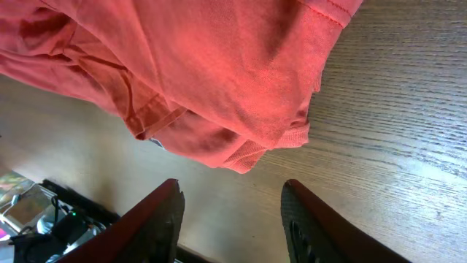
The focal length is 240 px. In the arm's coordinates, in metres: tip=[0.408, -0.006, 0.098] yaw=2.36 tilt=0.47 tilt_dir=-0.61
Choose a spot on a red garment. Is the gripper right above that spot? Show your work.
Red garment: pixel (201, 68)
Spot straight below the gripper: (281, 138)
Offset right in the image ≈ -0.048 m
Offset up in the image ≈ 0.041 m
Image right, in the arm's axes = (cos(yaw), sin(yaw)) = (cos(2.36), sin(2.36)) = (-0.710, 0.704)
Image up, in the arm's axes = (-sin(yaw), cos(yaw)) = (-0.704, -0.710)
Move = offset right × image right + offset up × image up = -0.048 × (-0.710, 0.704) + 0.041 × (-0.704, -0.710) = (0.005, -0.063) m
Goal = tip + move = (0.408, -0.006) + (0.005, -0.063) = (0.413, -0.069) m
Distance to move = √(0.005² + (-0.063)²) = 0.063 m
Lined up (within 0.02 m)? 0.063 ≥ 0.02, so no
